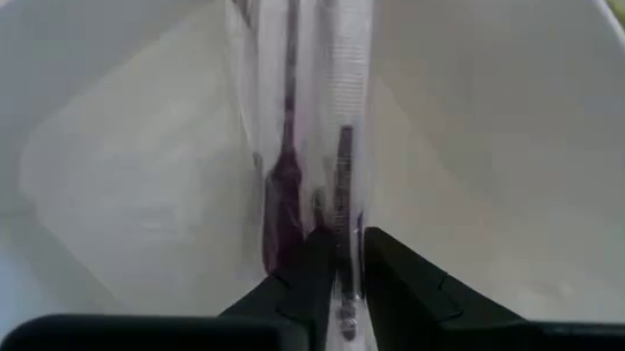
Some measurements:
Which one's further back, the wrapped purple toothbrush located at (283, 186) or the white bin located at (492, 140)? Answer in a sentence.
The farther one is the white bin.

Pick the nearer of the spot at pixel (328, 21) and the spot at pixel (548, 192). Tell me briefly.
Closer: the spot at pixel (328, 21)

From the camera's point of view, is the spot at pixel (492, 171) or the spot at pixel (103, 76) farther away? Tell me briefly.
Looks like the spot at pixel (492, 171).

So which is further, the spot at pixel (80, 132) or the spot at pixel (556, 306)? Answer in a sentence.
That's the spot at pixel (556, 306).

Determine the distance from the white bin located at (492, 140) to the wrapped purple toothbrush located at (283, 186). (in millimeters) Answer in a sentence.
I'd say 100 mm.

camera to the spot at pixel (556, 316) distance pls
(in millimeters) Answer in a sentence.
The depth is 161 mm.

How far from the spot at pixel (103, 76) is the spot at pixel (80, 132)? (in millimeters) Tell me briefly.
Around 20 mm, point to point.

